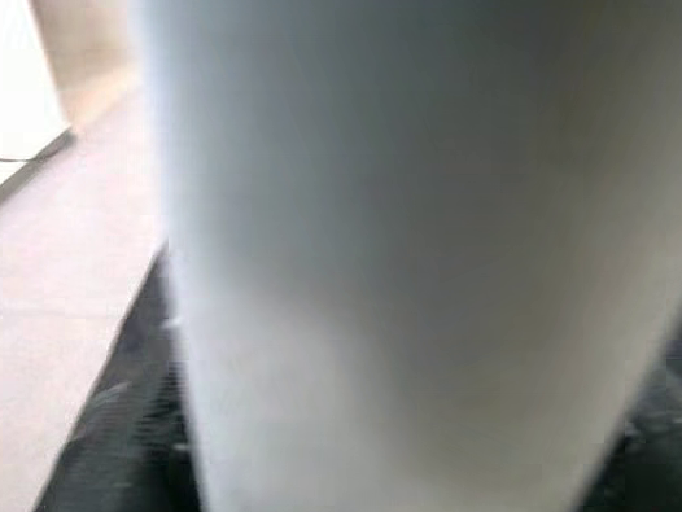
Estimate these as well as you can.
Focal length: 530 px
Query: Let me know the depth of the point at (x=419, y=349). Answer in mm.
Result: approx. 57 mm
Query: Which is nearer to the camera, would you say: the point at (x=442, y=62) or the point at (x=197, y=488)?
Result: the point at (x=442, y=62)
Query: How far does the point at (x=670, y=121) lie from the point of view of this shot in mm?
Result: approx. 45 mm
Query: Give the depth of the point at (x=101, y=464) relative to the camera. Answer in mm.
Result: approx. 60 mm
Query: The point at (x=643, y=459) — depth in mm?
Result: approx. 63 mm
Query: Work out how far the point at (x=428, y=65) is from the camera's viewpoint. Answer in mm.
Result: approx. 43 mm
Query: Find the real distance, not the image one, between the point at (x=442, y=62) and the point at (x=419, y=349). Answer in mm.
Result: approx. 30 mm
Query: Estimate the true distance between the point at (x=670, y=121) and the point at (x=428, y=65). Answer in mm.
Result: approx. 22 mm
